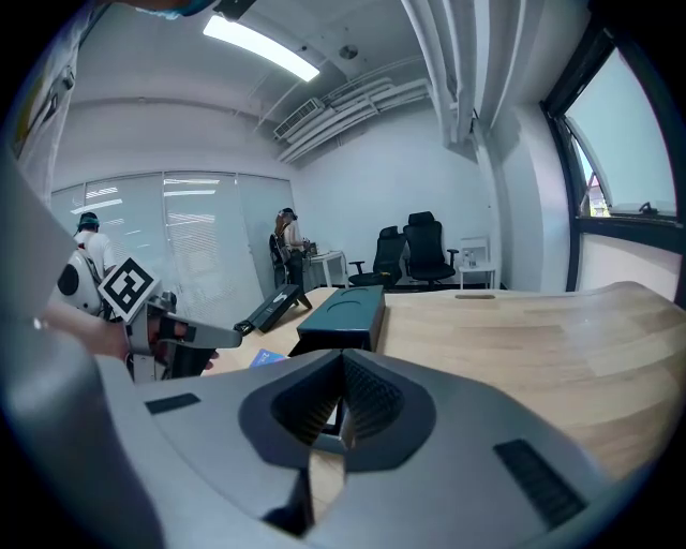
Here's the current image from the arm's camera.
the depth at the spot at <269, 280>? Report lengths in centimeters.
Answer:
Approximately 268.9 centimeters.
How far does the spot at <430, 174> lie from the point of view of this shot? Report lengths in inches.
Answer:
Roughly 74.1 inches.
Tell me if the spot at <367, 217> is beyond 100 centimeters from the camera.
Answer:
Yes
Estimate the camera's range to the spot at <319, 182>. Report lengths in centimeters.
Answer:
Around 287.6 centimeters.
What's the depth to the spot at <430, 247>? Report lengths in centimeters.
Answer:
I'd estimate 200.3 centimeters.
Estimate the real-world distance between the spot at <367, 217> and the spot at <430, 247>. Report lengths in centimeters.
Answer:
Just about 110.2 centimeters.
